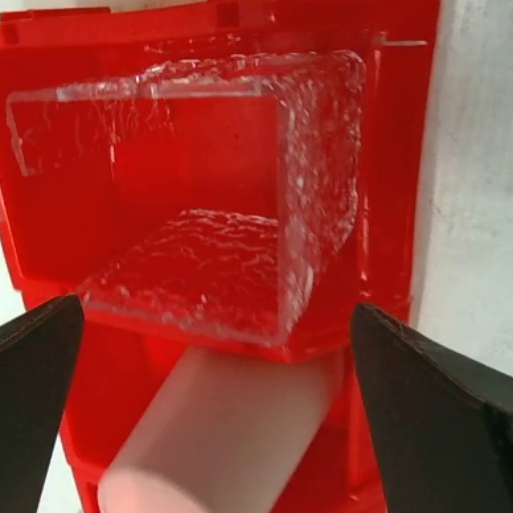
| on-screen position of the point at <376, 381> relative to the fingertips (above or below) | below |
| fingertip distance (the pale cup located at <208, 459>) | 6.7 cm |
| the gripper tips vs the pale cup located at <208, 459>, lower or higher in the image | higher |
